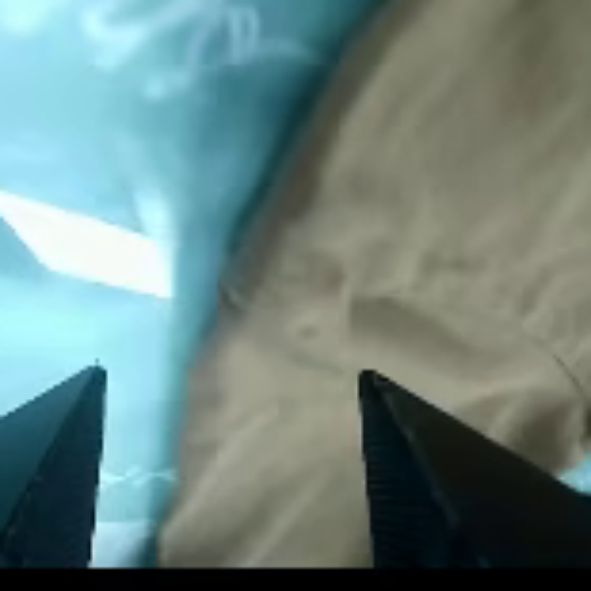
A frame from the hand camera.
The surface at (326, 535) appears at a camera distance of 33.7 centimeters.
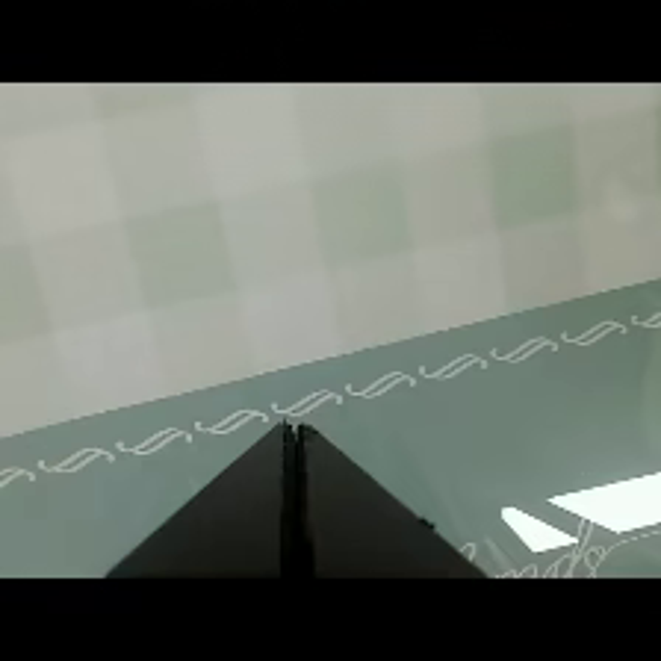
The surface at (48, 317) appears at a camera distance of 29.7 centimeters.
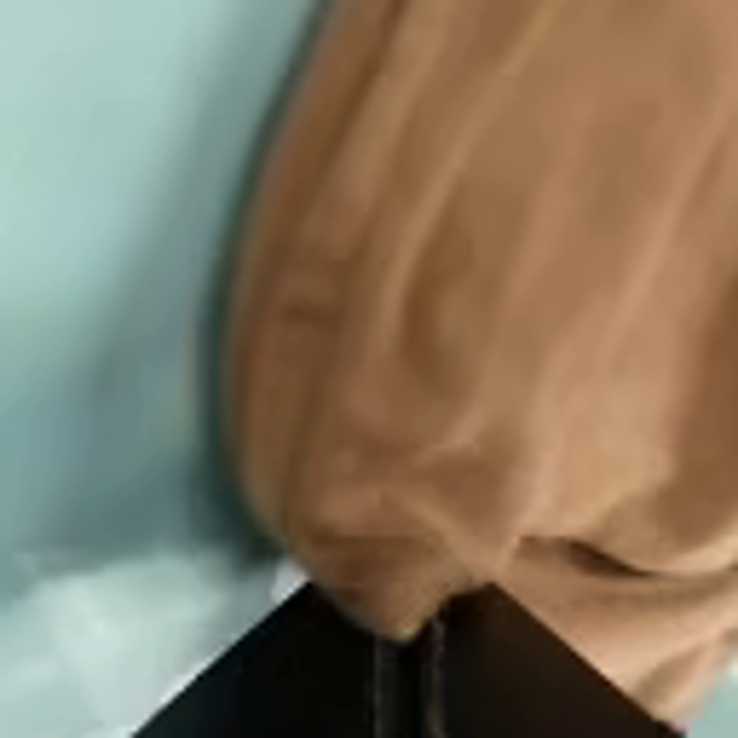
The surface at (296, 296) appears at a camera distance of 13.5 centimeters.
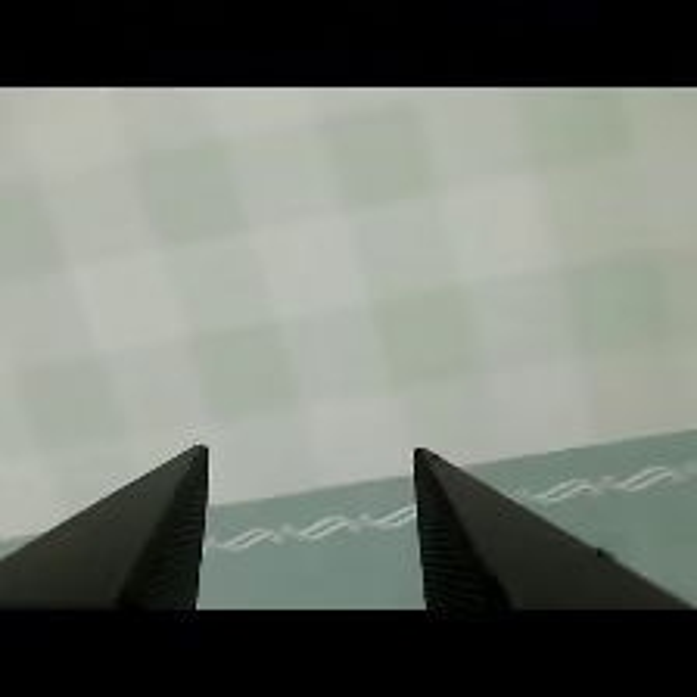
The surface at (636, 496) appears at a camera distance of 32.0 centimeters.
